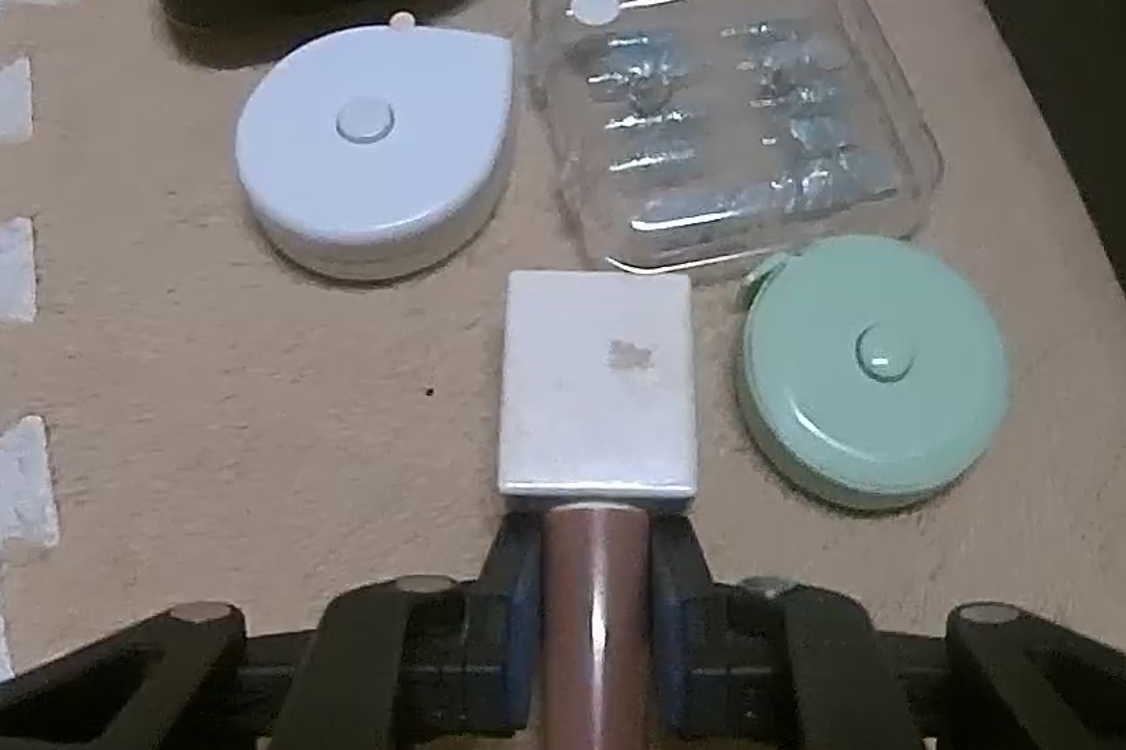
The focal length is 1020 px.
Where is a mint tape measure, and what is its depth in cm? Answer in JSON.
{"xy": [876, 374], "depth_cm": 17.3}
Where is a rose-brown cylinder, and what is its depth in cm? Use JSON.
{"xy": [595, 661], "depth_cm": 13.5}
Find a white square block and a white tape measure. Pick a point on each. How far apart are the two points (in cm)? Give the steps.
White square block: pixel (595, 388), depth ~ 15.5 cm
White tape measure: pixel (376, 155), depth ~ 18.5 cm
Gap in the image plane ~ 5.7 cm
Depth gap = 18.5 - 15.5 = 3.0 cm
Distance = sqrt(gap in the image plane**2 + depth gap**2) = sqrt(5.7**2 + 3.0**2) = 6.4 cm
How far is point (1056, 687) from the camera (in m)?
0.08
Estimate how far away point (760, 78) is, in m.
0.21
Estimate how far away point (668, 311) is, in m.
0.17
